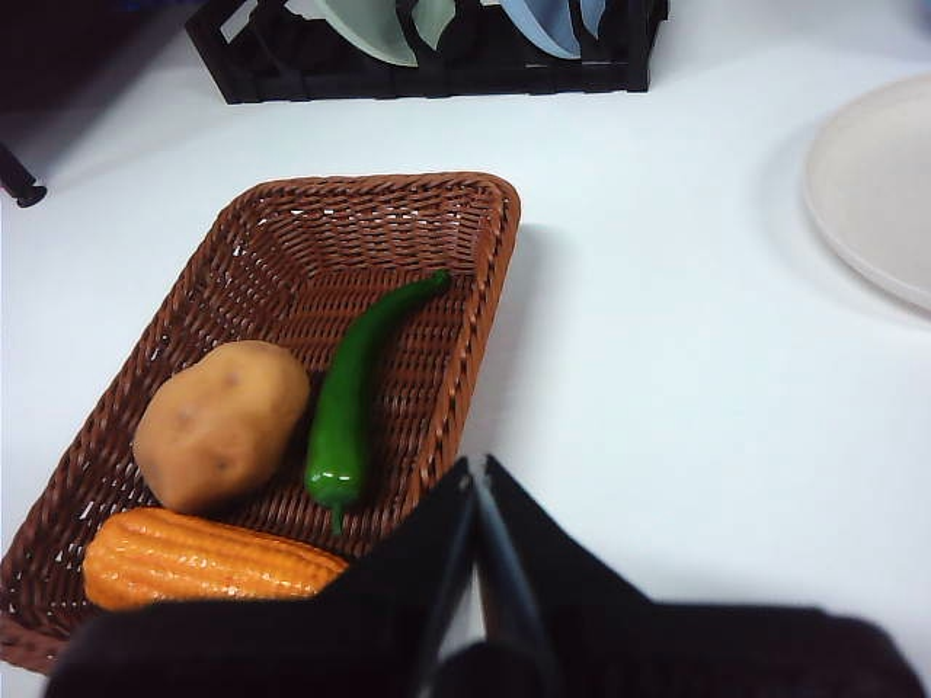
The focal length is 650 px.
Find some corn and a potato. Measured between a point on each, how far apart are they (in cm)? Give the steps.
Corn: pixel (150, 553), depth ≈ 28.2 cm
Potato: pixel (214, 428), depth ≈ 30.6 cm
Difference across the image ≈ 5.4 cm
Depth difference = 30.6 - 28.2 = 2.4 cm
Straight-line distance = sqrt(difference across the image^2 + depth difference^2) = sqrt(5.4^2 + 2.4^2) = 5.9 cm
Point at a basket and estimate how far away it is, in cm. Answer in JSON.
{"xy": [296, 258], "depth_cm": 44.3}
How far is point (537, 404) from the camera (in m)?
0.359
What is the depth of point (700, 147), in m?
0.460
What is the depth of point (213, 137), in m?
0.622
